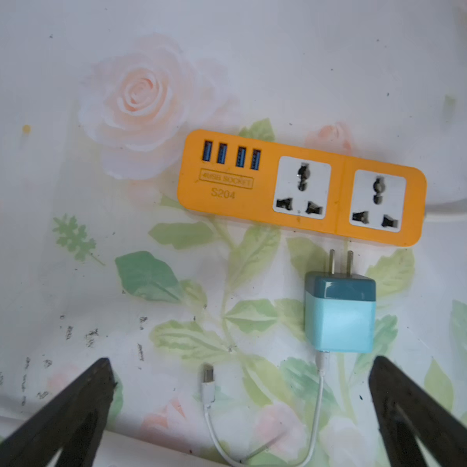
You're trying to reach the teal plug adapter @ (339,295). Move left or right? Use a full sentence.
Aligning the TCP with the teal plug adapter @ (339,295) requires a shift to the right.
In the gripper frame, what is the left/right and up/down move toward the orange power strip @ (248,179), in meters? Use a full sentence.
To center the orange power strip @ (248,179) on the tool axis, the gripper moves 0.002 meters to the right and 0.037 meters up.
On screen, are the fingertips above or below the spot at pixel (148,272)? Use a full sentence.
In the image, the fingertips are below the spot at pixel (148,272).
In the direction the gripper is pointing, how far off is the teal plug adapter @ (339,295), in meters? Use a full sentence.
The approach depth from the fingertips to the teal plug adapter @ (339,295) is about 0.069 meters.
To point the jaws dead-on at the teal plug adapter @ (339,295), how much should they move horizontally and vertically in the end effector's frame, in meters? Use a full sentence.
The alignment correction needed for the teal plug adapter @ (339,295) in the gripper's own frame is 0.061 meters to the right and 0.026 meters down.
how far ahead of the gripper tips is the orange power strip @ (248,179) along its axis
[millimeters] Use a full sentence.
Projected onto the approach axis, the distance from the fingertips to the orange power strip @ (248,179) comes to 100 millimeters.
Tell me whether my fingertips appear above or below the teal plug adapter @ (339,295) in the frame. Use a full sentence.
In the frame, the fingertips are below the teal plug adapter @ (339,295).
